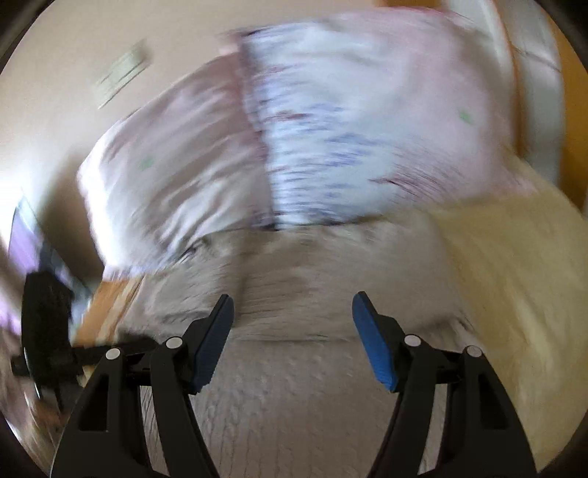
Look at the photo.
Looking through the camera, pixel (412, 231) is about 27.0 cm away.
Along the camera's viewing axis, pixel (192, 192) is 36.6 cm out.
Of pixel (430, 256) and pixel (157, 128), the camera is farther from pixel (157, 128).
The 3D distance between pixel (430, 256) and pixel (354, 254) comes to 9.8 cm.
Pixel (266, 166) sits 37.0 cm from the camera.
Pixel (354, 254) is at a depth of 28.1 cm.
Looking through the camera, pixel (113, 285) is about 50.4 cm away.
